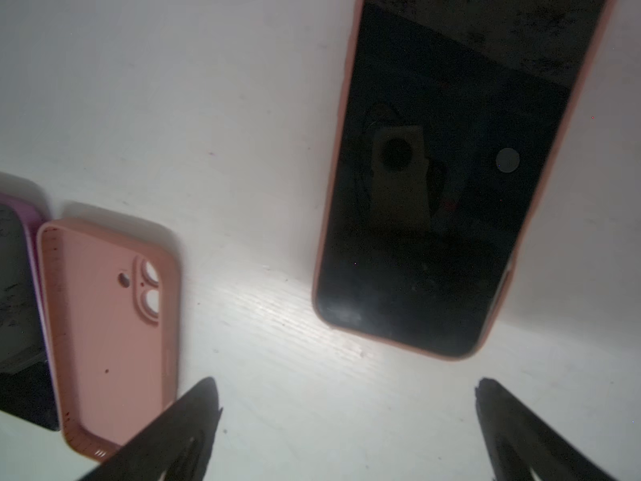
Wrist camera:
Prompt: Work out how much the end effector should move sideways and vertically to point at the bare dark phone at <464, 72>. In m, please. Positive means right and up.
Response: [0.039, 0.094]

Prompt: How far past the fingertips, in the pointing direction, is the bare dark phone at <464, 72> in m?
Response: 0.040

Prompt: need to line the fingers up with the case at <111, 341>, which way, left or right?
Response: left

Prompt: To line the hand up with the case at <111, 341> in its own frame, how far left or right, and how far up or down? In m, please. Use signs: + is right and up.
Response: [-0.135, -0.032]

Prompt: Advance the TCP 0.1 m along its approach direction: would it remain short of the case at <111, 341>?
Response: No

